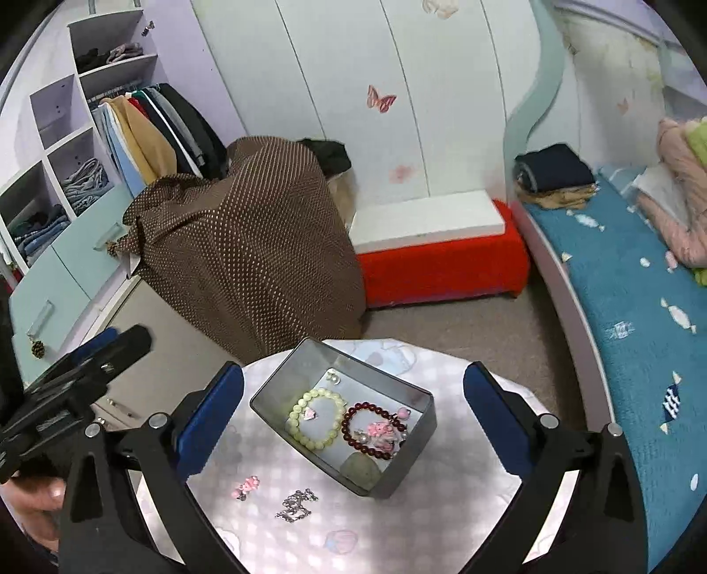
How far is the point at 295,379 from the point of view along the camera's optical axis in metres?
0.27

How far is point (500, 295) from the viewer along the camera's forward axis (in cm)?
113.1

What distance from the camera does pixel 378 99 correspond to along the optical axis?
917 millimetres

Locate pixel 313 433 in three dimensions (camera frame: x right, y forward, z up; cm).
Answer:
(-4.2, 25.6, -15.4)

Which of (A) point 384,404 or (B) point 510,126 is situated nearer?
(A) point 384,404

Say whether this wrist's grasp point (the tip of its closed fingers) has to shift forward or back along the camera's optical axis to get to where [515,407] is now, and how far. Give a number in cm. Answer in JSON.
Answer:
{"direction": "back", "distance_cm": 6.0}

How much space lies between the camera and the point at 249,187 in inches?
23.96

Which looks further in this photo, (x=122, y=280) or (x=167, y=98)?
(x=167, y=98)

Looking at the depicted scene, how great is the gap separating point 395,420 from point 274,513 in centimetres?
16.2

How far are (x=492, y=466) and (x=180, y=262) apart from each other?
798mm

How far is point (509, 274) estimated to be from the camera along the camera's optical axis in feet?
3.27

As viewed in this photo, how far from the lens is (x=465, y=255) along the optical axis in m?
0.97

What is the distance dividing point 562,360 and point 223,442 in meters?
1.11

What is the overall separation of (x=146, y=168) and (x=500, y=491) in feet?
3.85

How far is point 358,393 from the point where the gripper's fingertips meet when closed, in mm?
167

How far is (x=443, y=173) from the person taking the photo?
110.1cm

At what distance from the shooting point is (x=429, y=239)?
99.9 centimetres

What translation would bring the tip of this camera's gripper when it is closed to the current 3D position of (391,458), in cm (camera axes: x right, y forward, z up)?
(3.4, 8.4, -11.9)

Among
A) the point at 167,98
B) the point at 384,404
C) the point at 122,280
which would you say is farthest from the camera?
the point at 167,98

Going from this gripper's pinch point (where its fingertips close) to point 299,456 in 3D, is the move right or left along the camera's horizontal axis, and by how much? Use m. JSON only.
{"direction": "left", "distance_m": 0.057}

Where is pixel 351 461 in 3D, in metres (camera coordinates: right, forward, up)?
(-0.002, 0.222, -0.166)

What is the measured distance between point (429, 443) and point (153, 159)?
3.663ft

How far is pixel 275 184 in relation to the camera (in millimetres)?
667

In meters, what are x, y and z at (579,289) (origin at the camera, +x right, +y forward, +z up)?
(0.622, 0.557, -0.006)

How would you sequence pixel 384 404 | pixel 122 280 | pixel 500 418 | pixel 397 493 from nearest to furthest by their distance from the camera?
pixel 500 418 < pixel 397 493 < pixel 384 404 < pixel 122 280

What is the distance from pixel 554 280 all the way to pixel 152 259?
1.26 meters

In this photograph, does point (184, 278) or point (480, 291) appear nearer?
point (184, 278)
